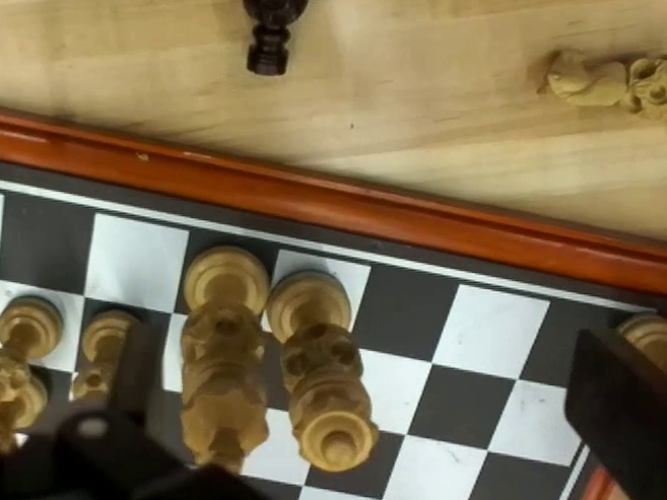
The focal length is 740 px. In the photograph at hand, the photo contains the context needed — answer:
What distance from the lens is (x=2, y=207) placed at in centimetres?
29.6

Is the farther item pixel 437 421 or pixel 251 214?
pixel 437 421

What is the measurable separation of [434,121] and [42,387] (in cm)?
20.9

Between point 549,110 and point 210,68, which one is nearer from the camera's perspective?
point 210,68

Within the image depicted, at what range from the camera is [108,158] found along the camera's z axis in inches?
11.72

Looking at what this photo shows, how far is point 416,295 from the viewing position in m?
0.328

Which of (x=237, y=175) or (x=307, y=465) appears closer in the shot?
(x=237, y=175)

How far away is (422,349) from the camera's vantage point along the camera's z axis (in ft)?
1.110

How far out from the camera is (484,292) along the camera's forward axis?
0.331 meters

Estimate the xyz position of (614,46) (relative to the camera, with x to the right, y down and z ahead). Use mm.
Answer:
(111, -82, 319)

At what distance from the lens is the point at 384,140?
0.323 metres

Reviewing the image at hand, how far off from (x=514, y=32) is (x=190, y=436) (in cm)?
20.6

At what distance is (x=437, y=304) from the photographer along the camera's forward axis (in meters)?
0.331

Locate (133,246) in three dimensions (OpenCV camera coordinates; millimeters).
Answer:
(-85, -1, 308)

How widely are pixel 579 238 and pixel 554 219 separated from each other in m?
0.013

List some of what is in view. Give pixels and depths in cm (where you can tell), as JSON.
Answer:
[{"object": "rook", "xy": [661, 345]}, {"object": "white queen", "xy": [333, 374], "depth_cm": 24.9}, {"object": "white king", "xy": [223, 354], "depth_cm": 24.4}]

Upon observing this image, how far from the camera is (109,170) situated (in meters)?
0.299

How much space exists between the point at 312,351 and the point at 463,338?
0.317 ft
